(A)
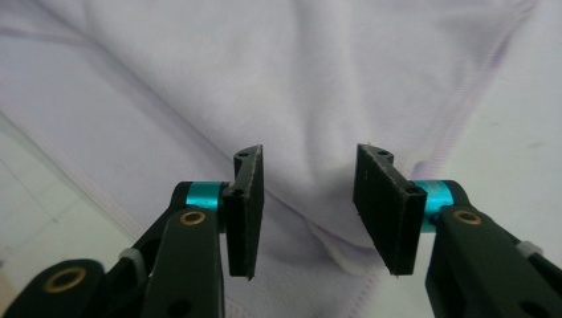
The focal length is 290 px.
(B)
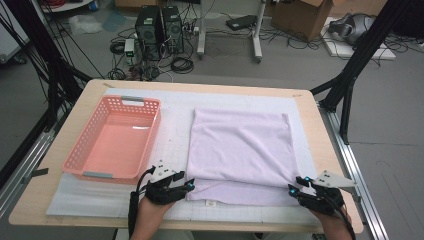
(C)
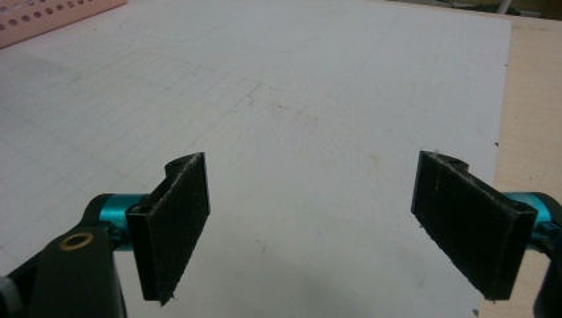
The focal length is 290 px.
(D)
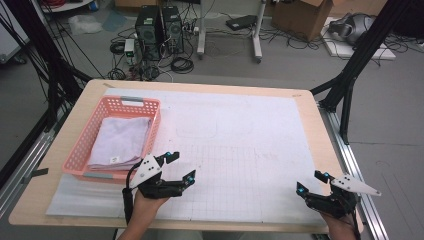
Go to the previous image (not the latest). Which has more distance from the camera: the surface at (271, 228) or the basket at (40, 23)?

The basket at (40, 23).

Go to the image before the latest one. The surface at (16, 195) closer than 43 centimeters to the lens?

Yes.

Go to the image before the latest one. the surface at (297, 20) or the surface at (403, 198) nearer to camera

The surface at (403, 198).

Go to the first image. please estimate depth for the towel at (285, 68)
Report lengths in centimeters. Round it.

18 centimeters.

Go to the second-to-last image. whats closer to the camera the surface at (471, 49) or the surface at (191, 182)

The surface at (191, 182).

